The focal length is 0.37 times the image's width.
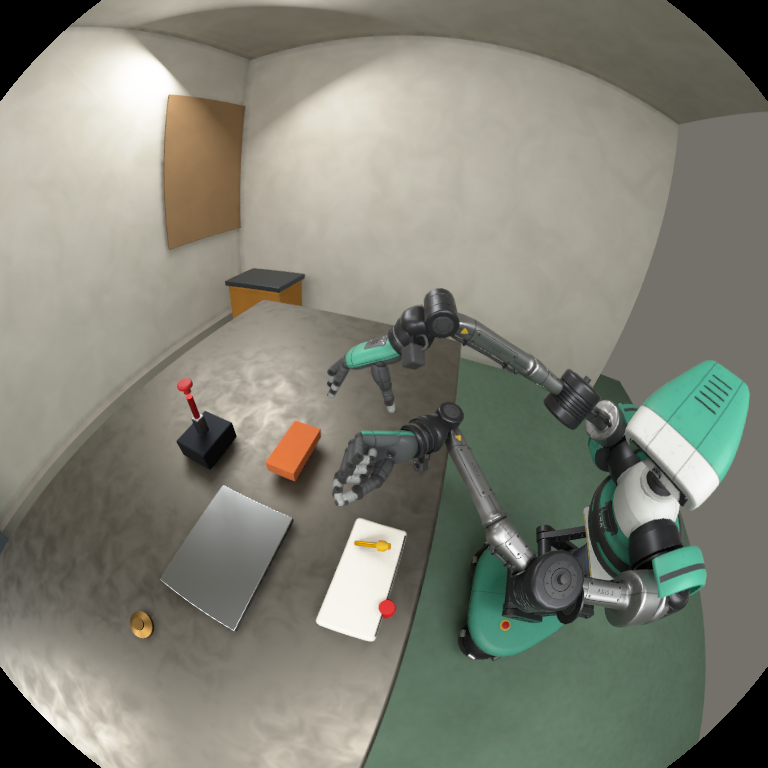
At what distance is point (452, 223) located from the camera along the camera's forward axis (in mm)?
2055

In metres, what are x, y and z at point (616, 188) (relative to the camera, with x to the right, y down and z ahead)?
(1.889, -1.588, 1.392)

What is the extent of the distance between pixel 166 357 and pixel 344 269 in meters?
1.84

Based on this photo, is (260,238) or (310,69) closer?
(310,69)

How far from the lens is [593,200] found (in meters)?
1.54

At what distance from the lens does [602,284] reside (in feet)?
6.25

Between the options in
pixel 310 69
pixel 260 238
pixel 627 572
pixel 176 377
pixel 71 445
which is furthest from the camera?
pixel 260 238

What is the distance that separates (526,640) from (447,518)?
79.6 cm

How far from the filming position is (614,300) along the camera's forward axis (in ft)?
6.35

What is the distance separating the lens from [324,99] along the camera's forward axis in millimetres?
1580

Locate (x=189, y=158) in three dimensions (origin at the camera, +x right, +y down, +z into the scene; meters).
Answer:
(-1.641, -1.902, 1.487)

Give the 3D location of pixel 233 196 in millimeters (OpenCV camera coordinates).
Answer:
(-1530, -1907, 2206)

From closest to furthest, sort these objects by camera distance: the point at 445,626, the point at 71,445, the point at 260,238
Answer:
1. the point at 445,626
2. the point at 71,445
3. the point at 260,238

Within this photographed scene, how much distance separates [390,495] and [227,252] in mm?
3016

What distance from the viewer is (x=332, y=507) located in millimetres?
554

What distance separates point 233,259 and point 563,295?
3311 millimetres

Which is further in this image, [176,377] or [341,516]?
[176,377]

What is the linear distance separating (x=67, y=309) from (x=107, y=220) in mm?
674

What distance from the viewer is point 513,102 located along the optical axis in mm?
1279

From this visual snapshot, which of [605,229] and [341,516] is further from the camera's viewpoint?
[605,229]

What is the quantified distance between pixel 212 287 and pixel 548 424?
11.233 feet

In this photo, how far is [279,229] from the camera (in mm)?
2446

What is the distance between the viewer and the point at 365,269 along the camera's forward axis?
2499 millimetres
